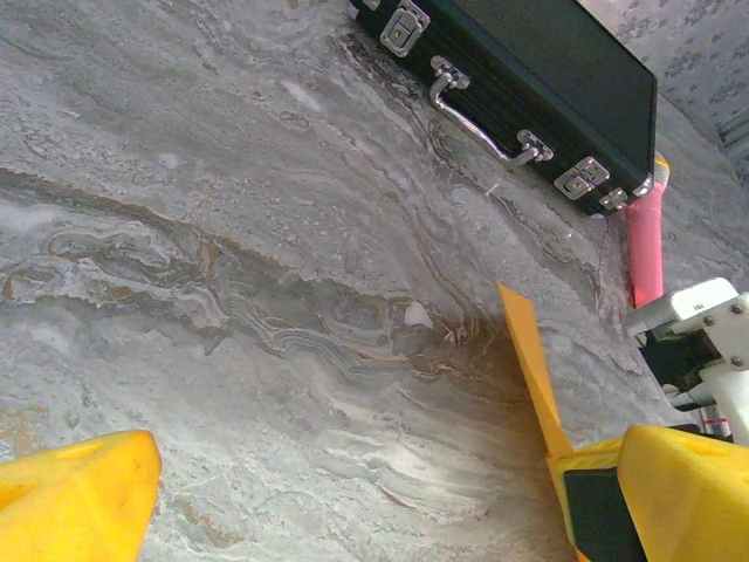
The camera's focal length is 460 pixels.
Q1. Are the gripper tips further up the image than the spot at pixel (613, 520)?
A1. yes

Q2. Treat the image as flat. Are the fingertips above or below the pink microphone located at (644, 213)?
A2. below

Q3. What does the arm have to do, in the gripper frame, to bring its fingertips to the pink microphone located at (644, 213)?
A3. right by 253 mm, down by 60 mm, forward by 365 mm

